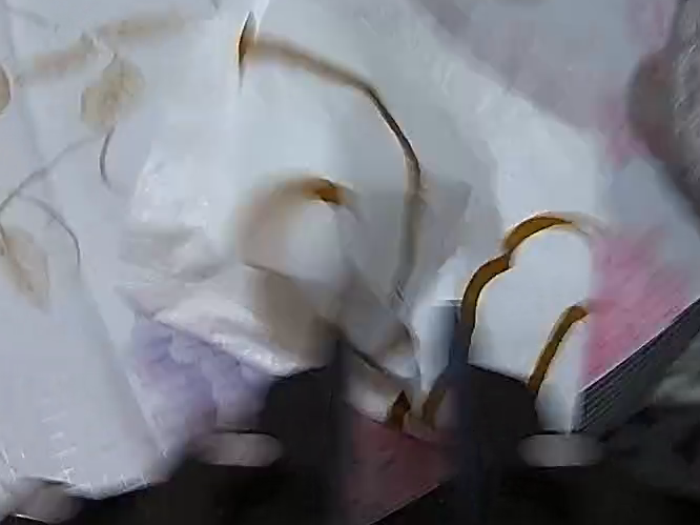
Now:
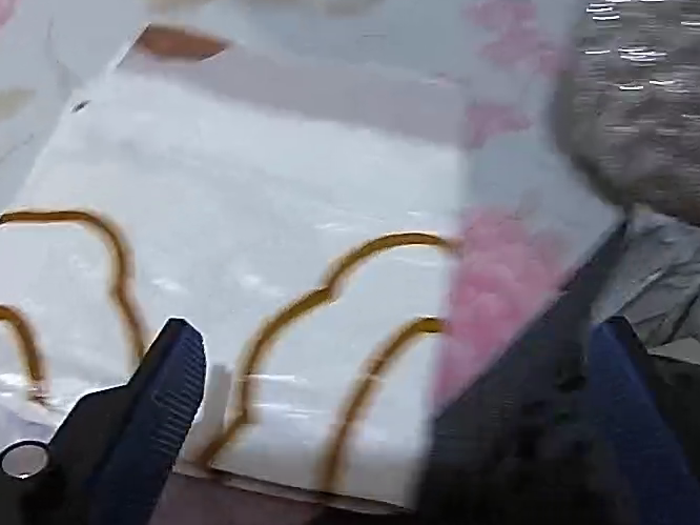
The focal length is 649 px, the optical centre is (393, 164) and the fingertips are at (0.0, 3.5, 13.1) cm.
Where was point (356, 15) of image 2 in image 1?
[520, 5]
